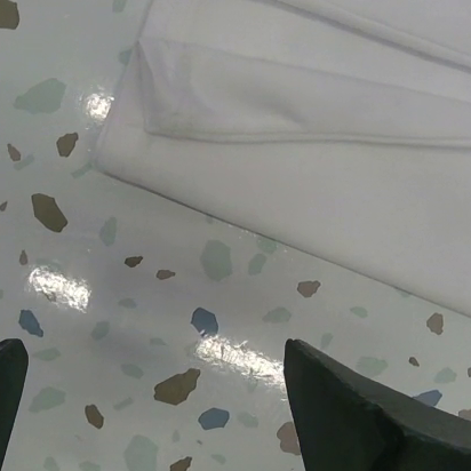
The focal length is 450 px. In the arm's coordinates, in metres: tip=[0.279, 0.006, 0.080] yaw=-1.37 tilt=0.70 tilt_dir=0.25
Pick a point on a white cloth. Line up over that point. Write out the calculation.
White cloth: pixel (242, 94)
Going straight down, the gripper lands at: (164, 305)
Offset right in the picture: about 0.035 m
Offset up in the picture: about 0.099 m
Picture right, in the arm's axes = (cos(yaw), sin(yaw)) = (cos(-1.37), sin(-1.37)) = (0.199, -0.980)
Picture up, in the arm's axes = (-sin(yaw), cos(yaw)) = (0.980, 0.199)
Move = offset right * picture right + offset up * picture up = 0.035 * (0.199, -0.980) + 0.099 * (0.980, 0.199) = (0.104, -0.015) m
Goal = tip + move = (0.279, 0.006) + (0.104, -0.015) = (0.383, -0.009) m
Length of the move = sqrt(0.104^2 + (-0.015)^2) = 0.105 m
Lined up to begin with (within 0.02 m)? 0.105 >= 0.02, so no
